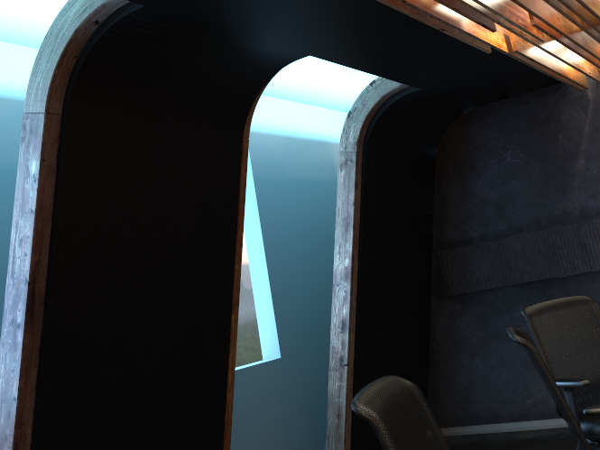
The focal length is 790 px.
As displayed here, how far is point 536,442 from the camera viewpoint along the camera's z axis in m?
7.21

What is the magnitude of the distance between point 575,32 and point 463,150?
8.56 ft

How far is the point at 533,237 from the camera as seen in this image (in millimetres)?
7668

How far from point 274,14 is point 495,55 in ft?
7.66

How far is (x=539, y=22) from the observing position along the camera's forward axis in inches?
196

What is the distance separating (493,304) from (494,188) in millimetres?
1122

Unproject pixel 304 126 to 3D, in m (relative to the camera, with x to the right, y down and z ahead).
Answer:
(0.05, -1.06, 8.53)

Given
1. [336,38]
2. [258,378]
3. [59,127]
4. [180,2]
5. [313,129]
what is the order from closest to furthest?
[180,2] → [59,127] → [336,38] → [258,378] → [313,129]

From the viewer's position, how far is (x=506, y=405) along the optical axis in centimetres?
790

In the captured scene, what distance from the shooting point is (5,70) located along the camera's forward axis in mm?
5381

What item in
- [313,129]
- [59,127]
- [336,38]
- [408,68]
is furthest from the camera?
[313,129]

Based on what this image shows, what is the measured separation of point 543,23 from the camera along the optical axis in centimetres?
508

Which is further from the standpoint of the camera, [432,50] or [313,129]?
[313,129]

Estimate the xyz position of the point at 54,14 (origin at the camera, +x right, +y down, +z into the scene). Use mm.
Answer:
(-1615, -1367, 5072)

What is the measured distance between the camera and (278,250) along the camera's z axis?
769 centimetres

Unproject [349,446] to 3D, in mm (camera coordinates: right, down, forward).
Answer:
(419, 1813, 7056)

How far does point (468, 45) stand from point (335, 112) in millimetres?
3720

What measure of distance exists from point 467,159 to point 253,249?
236 cm

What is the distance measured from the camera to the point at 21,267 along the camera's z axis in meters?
4.16

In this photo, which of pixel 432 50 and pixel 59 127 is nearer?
pixel 59 127

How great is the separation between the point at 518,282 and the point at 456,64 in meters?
2.65

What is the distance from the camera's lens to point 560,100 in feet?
24.6
